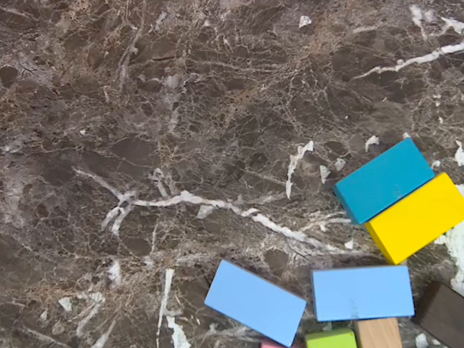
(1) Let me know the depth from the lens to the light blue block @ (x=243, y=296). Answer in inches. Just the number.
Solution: 10
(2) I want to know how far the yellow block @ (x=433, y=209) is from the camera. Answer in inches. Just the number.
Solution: 10
